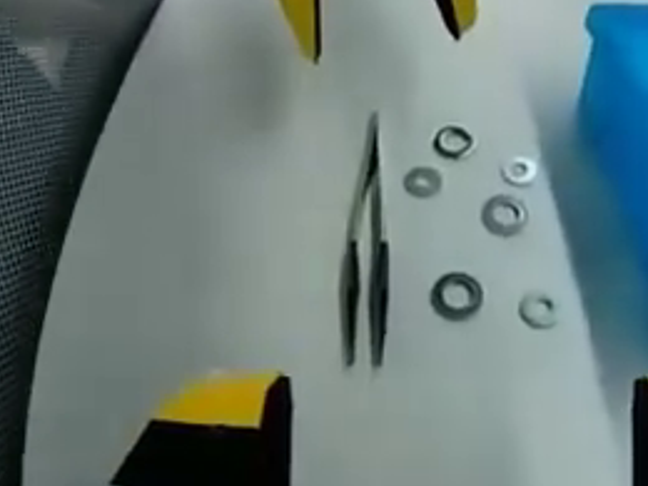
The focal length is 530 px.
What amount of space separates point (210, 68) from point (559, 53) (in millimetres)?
197

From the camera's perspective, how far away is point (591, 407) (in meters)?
0.161

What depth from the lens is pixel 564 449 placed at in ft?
0.512

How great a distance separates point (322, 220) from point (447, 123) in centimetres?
7.7

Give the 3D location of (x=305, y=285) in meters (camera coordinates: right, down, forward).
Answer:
(-0.008, 0.016, 0.205)

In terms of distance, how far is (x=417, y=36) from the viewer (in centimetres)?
27.7

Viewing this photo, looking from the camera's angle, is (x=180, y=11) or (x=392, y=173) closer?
(x=392, y=173)

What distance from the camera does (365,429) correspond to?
0.565 feet

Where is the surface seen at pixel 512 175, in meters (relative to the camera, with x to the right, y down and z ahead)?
(0.081, -0.029, 0.217)

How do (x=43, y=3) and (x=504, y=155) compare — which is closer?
(x=504, y=155)

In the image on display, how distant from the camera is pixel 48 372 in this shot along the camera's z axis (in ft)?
0.646

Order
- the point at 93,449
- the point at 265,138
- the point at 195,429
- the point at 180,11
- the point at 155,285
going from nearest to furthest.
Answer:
the point at 195,429 → the point at 93,449 → the point at 155,285 → the point at 265,138 → the point at 180,11

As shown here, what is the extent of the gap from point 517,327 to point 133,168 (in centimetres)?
18.8

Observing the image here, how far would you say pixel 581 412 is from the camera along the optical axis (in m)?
0.161

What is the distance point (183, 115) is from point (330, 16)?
10.8 cm

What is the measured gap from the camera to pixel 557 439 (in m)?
0.158

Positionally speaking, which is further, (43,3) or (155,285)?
(43,3)

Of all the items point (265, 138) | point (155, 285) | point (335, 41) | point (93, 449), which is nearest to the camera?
point (93, 449)

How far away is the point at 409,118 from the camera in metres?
0.243

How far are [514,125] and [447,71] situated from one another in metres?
0.051

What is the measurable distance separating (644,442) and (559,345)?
9.6 cm

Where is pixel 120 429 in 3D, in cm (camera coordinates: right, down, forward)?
(-8.0, 7.2, 18.2)

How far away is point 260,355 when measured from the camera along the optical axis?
0.629 feet
